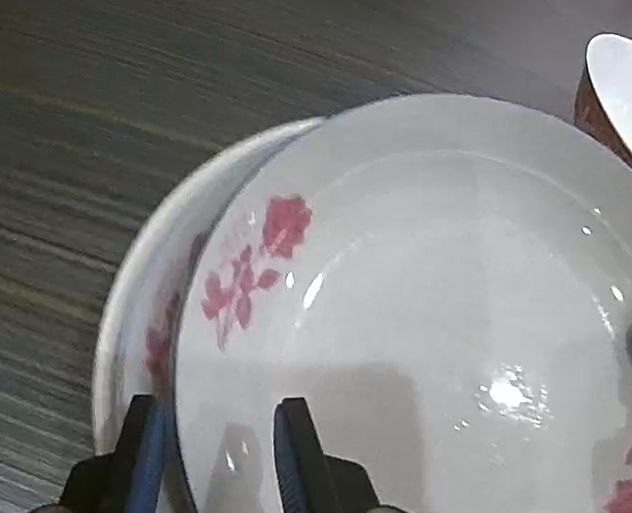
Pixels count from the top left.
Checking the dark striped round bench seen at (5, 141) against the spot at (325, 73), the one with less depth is the dark striped round bench seen at (5, 141).
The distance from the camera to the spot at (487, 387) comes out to sixteen centimetres.
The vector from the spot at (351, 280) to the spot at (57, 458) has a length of ten centimetres.
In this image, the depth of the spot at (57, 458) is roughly fourteen centimetres.
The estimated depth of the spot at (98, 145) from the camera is nineteen centimetres.
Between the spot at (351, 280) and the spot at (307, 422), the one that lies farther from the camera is the spot at (351, 280).
